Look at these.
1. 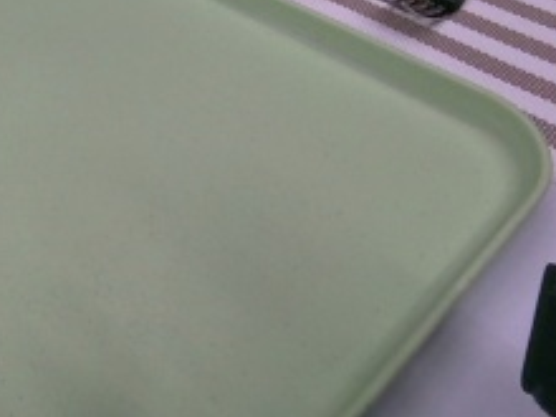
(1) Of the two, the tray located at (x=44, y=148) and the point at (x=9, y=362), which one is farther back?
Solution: The tray located at (x=44, y=148), I'd say.
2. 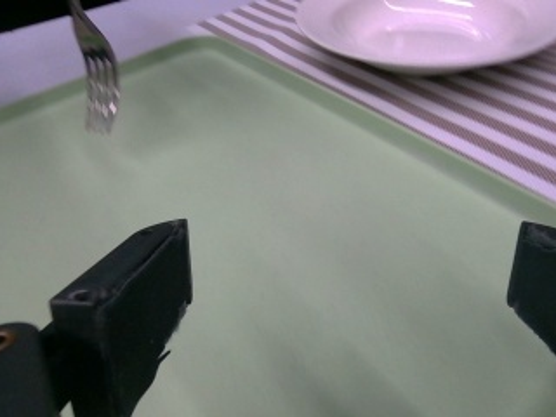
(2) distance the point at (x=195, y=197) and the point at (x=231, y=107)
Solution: Somewhere around 9.4 cm.
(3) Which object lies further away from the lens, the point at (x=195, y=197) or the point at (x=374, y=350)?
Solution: The point at (x=195, y=197) is farther.
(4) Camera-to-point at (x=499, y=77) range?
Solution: I'd say 27.3 cm.
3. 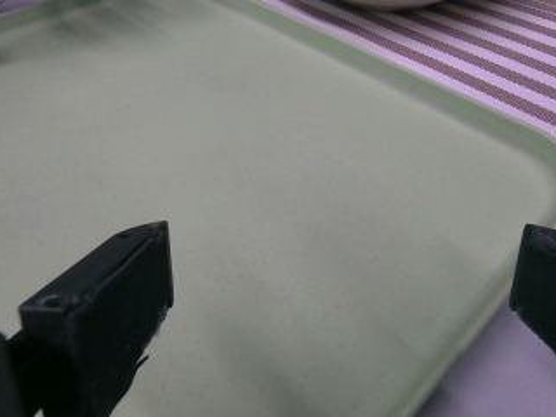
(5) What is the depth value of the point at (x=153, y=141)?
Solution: It's roughly 20.6 cm from the lens.
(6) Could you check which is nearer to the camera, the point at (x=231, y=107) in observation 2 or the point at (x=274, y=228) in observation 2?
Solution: the point at (x=274, y=228) in observation 2
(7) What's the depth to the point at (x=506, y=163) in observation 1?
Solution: It's about 19.2 cm away.
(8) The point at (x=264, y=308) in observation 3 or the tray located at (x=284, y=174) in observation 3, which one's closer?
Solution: The point at (x=264, y=308) in observation 3 is closer.
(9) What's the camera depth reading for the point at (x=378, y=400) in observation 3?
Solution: I'd say 11.4 cm.
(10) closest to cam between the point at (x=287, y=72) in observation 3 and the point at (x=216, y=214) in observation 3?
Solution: The point at (x=216, y=214) in observation 3 is closer.
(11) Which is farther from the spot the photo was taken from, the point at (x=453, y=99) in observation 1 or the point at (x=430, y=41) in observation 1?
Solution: the point at (x=430, y=41) in observation 1
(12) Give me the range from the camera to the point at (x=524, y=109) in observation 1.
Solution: Around 21.6 cm.
